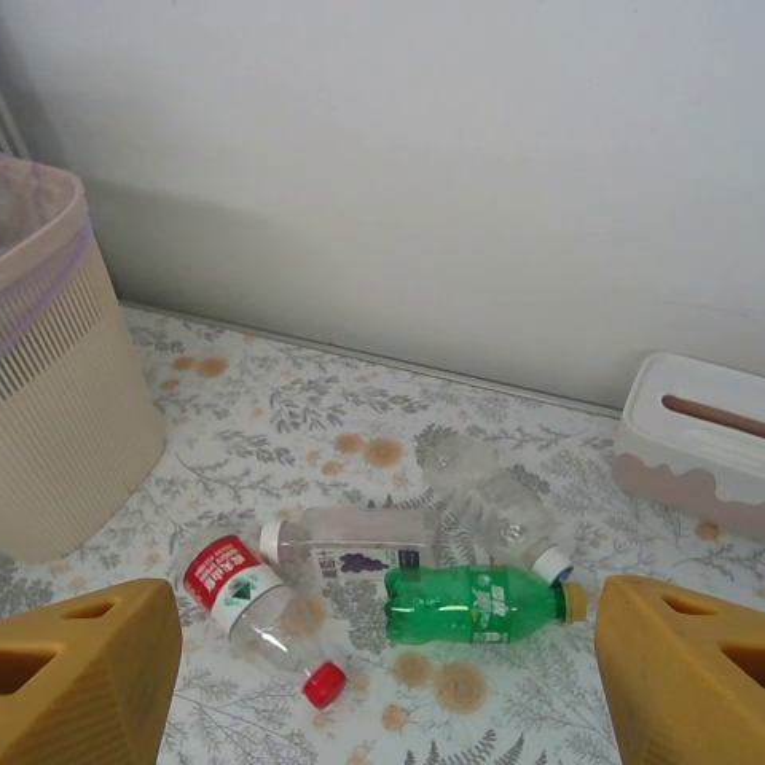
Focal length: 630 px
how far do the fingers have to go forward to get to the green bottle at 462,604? about 29.0 centimeters
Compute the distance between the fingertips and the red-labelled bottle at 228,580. about 44.7 centimeters
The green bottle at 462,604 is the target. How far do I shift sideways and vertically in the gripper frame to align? right by 6.0 centimeters, then down by 29.8 centimeters
